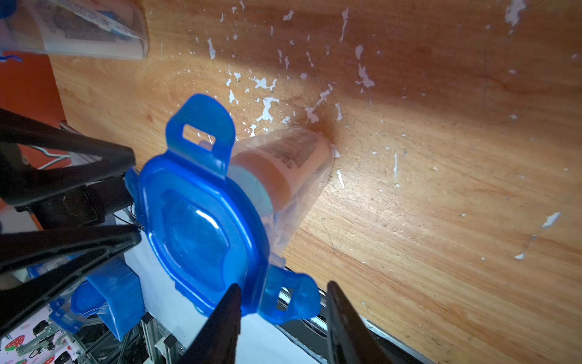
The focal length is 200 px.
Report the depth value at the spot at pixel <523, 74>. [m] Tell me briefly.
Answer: From where the picture was taken, the spot at pixel <523, 74> is about 0.129 m away.
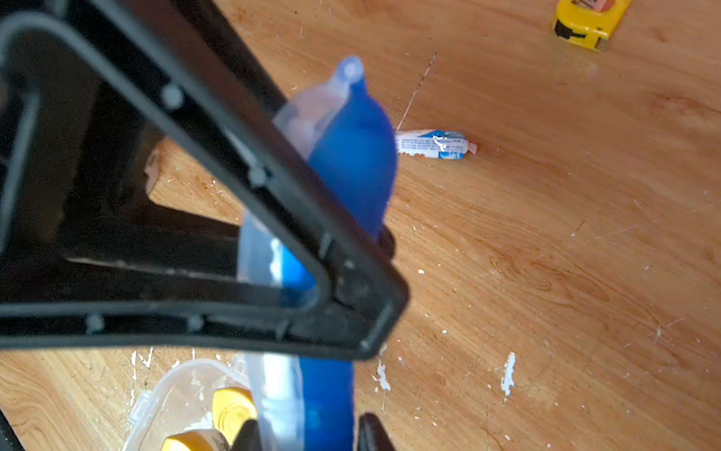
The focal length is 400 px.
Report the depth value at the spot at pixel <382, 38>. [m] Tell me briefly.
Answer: From where the picture was taken, the spot at pixel <382, 38> is about 0.441 m away.
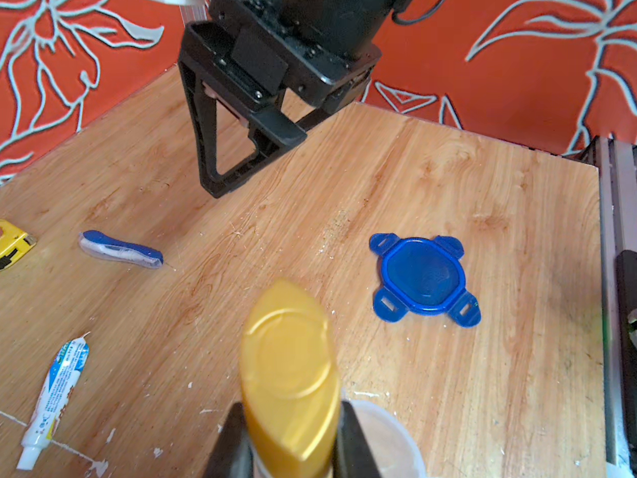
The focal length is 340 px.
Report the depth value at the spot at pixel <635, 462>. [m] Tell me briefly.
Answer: From where the picture was taken, the spot at pixel <635, 462> is about 0.287 m away.
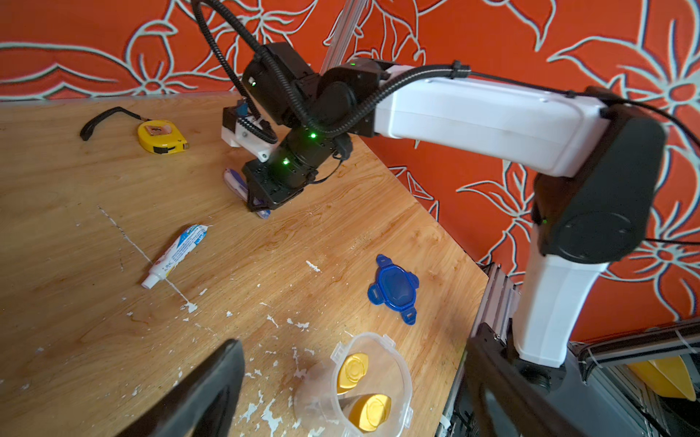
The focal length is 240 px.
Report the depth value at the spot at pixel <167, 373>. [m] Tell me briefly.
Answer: From where the picture was taken, the spot at pixel <167, 373> is about 0.262 m away.
